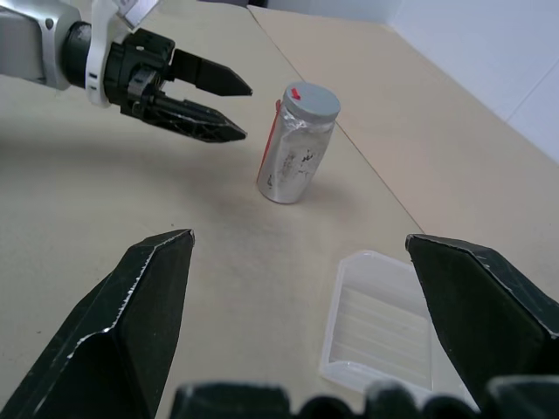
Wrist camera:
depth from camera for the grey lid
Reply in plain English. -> It's 29.0 cm away.
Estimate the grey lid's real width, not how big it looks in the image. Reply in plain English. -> Around 4.8 cm, I'd say.
